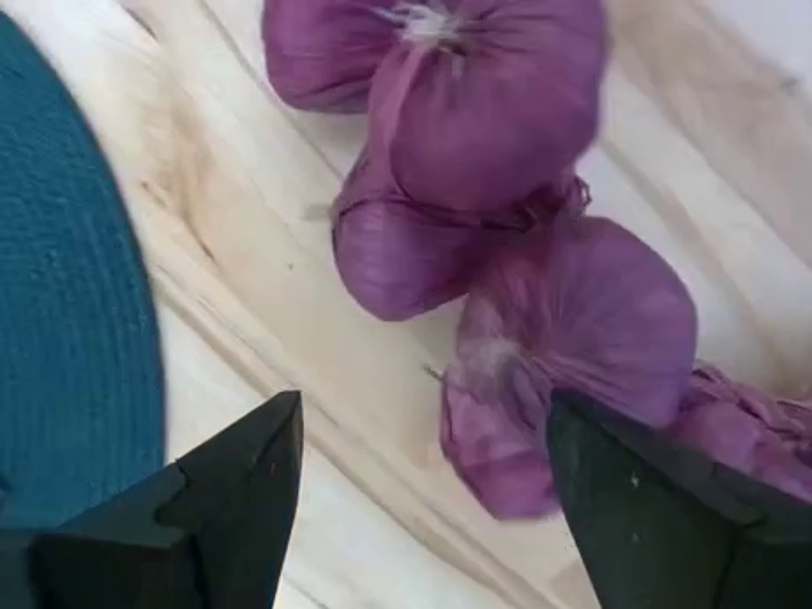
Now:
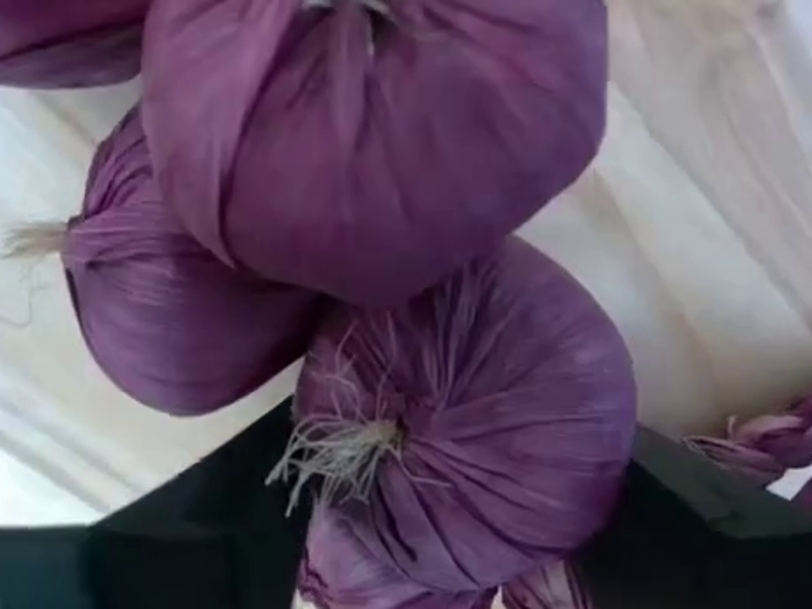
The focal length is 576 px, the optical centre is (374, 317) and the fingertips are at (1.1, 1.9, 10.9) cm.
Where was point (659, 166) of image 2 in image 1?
[718, 189]
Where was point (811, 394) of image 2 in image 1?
out of view
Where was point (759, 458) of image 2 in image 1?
out of view
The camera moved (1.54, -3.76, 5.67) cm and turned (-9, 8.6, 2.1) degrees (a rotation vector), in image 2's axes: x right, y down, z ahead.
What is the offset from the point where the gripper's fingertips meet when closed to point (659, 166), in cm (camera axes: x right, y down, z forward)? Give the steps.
Same point in image 1: (718, 189)
Lens distortion: small
With the camera's turn undone = (718, 189) rotated by (9, -8.6, -2.1) degrees = (616, 92)
Shift in y = 92 − 166 = -74 px
Pixels from centre = 92 − 317 = -225 px
Depth = (focal length × move down − pixels from centre × move ahead) / shift = (576 × (-3.76) − (-225) × 5.67) / (-74) = (-2165.76 − (-1275.75)) / (-74) = -890.01 / (-74) = 12.0 cm
Right of the camera = (x − centre x) × depth / focal length = (659 − 374) × 12.0 / 576 = 5.9 cm
Down from the camera = (y − centre y) × depth / focal length = (166 − 317) × 12.0 / 576 = -3.1 cm
Offset = (right, down, depth) − fingertips = (5.9, -3.1, 12.0) − (1.1, 1.9, 10.9) = (4.8, -5.0, 1.1) cm
Is that point where the fingertips would close? no
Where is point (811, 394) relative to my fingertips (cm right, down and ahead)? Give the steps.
Same point in image 1: out of view, so can't triangulate
Estimated depth ≈ 12.9 cm
Right of the camera = (x − centre x) × depth / focal length = (811 − 374) × 12.9 / 576 = 9.8 cm
Down from the camera = (y − centre y) × depth / focal length = (394 − 317) × 12.9 / 576 = 1.7 cm
Offset = (right, down, depth) − fingertips = (9.8, 1.7, 12.9) − (1.1, 1.9, 10.9) = (8.7, -0.2, 2.0) cm
Is that point where the fingertips would close? no
